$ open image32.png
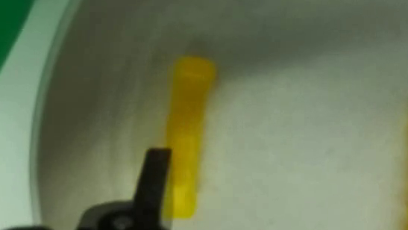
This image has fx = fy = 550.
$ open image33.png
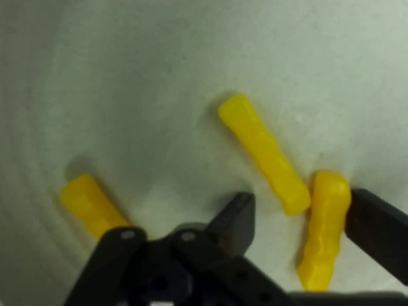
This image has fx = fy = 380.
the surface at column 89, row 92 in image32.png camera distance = 15.5 cm
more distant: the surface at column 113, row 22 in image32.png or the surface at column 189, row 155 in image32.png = the surface at column 189, row 155 in image32.png
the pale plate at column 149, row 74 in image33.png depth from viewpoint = 14.2 cm
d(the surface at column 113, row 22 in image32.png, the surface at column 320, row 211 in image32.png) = 9.2 cm
